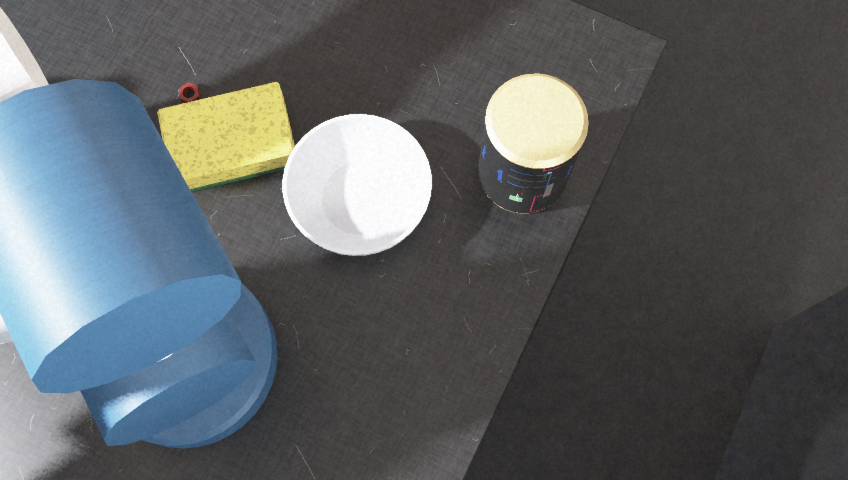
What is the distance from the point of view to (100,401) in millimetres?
554

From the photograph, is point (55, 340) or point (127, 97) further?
point (127, 97)

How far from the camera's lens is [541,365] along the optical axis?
132.6 centimetres

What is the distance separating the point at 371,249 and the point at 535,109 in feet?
0.534

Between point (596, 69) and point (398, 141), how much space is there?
187 mm

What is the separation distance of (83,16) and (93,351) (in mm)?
484

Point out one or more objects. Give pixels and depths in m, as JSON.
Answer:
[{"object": "bowl", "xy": [357, 184], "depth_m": 0.760}, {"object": "nut", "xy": [187, 89], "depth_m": 0.785}]

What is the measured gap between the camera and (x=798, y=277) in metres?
1.362

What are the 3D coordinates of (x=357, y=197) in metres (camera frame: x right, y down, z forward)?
(-0.054, -0.035, 0.757)

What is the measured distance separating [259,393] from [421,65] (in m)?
0.310

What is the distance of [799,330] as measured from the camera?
1212 millimetres

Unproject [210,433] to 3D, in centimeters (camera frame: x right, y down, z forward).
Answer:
(-15.6, 14.1, 67.4)

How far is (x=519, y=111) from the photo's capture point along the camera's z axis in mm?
663

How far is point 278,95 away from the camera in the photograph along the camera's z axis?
2.474 feet

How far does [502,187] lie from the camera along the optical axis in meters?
0.712

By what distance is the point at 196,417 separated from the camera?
676 mm

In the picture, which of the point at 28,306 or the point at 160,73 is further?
the point at 160,73

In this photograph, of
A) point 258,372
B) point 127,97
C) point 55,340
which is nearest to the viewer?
point 55,340
